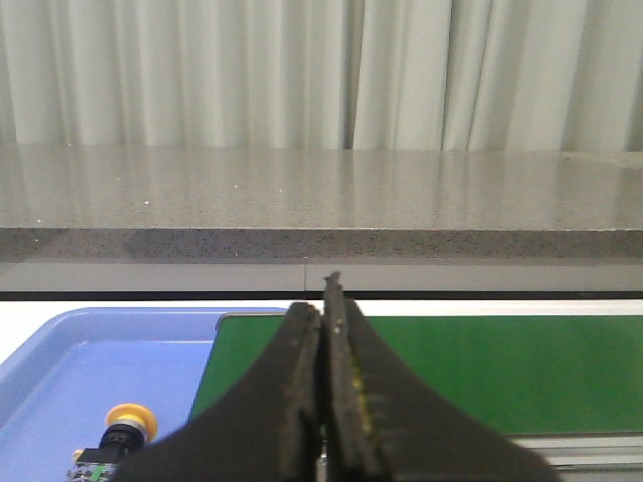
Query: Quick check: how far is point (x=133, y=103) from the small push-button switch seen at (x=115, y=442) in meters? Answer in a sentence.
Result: They're about 0.84 m apart.
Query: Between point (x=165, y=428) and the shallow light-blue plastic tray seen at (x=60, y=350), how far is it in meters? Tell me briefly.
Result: Roughly 0.15 m in a straight line.
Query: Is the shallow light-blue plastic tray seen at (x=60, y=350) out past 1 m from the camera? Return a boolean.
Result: False
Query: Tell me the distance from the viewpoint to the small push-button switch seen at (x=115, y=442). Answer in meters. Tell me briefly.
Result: About 0.33 m from the camera.
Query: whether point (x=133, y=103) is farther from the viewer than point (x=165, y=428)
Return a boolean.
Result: True
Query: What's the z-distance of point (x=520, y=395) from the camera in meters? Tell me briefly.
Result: Maybe 0.34 m.
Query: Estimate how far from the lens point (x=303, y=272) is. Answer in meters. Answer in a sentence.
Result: The camera is 0.60 m from point (x=303, y=272).
